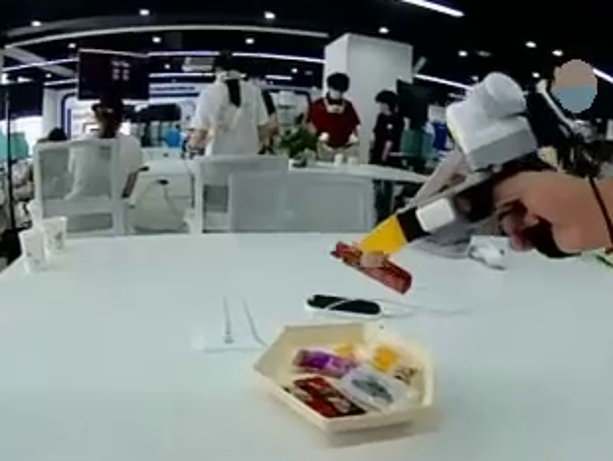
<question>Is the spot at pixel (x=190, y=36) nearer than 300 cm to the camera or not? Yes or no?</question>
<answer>no</answer>
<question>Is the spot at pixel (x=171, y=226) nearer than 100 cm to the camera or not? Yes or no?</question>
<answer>no</answer>
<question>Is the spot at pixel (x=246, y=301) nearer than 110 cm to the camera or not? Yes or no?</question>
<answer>yes</answer>
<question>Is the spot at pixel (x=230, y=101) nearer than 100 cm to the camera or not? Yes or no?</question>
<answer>no</answer>
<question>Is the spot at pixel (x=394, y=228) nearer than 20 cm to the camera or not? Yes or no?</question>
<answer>no</answer>
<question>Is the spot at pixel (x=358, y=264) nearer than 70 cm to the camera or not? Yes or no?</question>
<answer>yes</answer>
